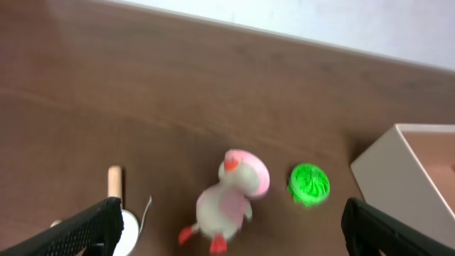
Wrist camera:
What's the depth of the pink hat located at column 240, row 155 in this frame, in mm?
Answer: 283 millimetres
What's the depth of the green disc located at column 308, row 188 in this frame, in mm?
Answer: 294 millimetres
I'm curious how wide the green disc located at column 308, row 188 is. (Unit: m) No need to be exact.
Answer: 0.05 metres
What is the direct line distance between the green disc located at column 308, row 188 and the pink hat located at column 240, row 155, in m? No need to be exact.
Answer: 0.10 metres
